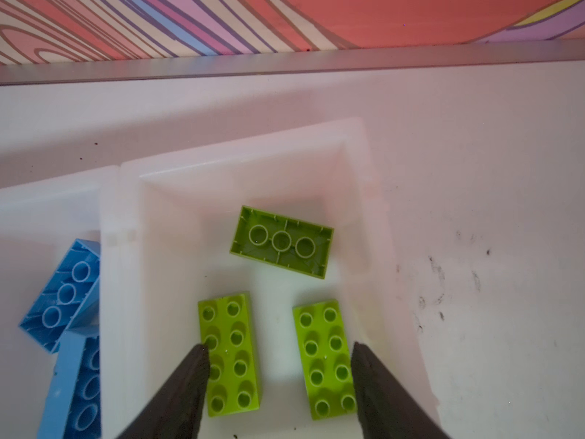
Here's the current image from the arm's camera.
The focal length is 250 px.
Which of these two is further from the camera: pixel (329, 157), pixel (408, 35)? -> Pixel (408, 35).
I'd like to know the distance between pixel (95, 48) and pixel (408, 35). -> Roughly 30.3 centimetres.
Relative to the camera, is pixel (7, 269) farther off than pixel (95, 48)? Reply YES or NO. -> NO.
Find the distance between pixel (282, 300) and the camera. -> Roughly 17.6 centimetres.
